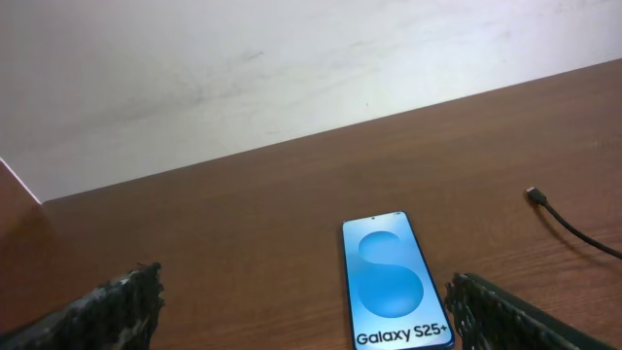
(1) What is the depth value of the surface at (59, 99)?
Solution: 56.4 cm
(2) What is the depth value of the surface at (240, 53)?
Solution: 54.6 cm
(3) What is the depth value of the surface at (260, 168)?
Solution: 55.5 cm
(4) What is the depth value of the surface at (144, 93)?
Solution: 56.8 cm
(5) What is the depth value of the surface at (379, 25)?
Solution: 53.9 cm
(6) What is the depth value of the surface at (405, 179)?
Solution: 42.3 cm
